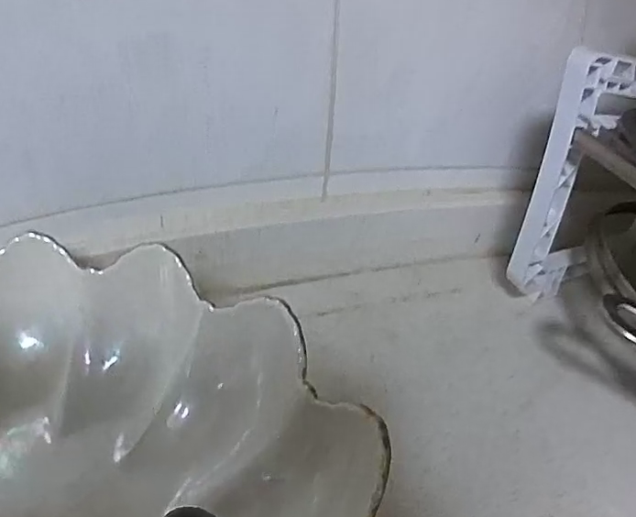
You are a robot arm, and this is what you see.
The spot at pixel (384, 299) has a depth from the camera of 0.341m.
The photo places the spot at pixel (249, 420) at a depth of 0.198m.
The distance of the spot at pixel (249, 420) from the spot at pixel (334, 356) is about 0.103m.
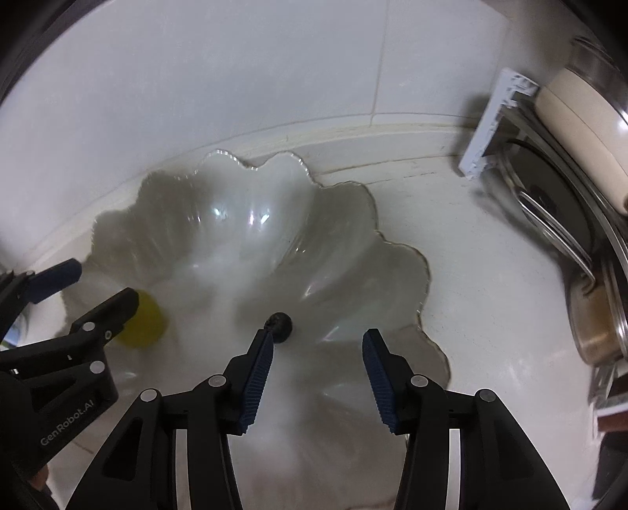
The spot at pixel (264, 83) has a depth from the camera of 0.157m.
The photo places the spot at pixel (133, 204) at a depth of 0.160m.
The distance of the spot at pixel (127, 222) from the spot at pixel (133, 204) is about 0.017m.
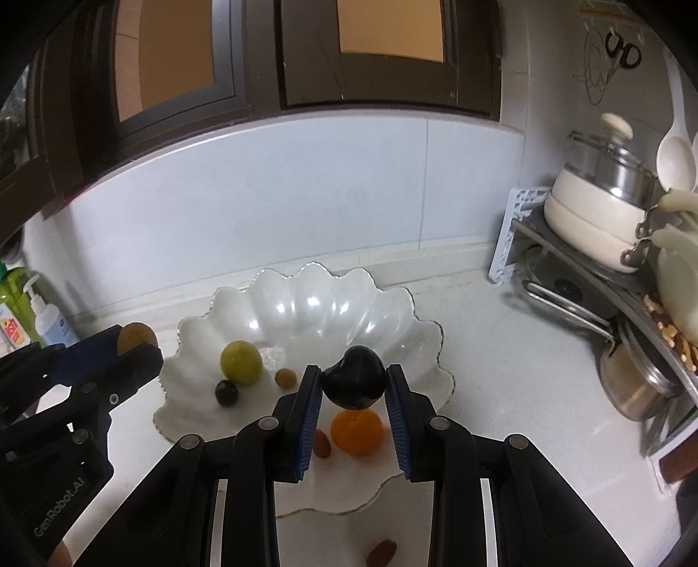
The spot at pixel (390, 275) has a depth from the camera of 0.399m.
The photo places the spot at pixel (237, 86) at a depth of 0.290m.
The distance of the spot at pixel (228, 422) from the spot at pixel (256, 271) is about 0.206m.
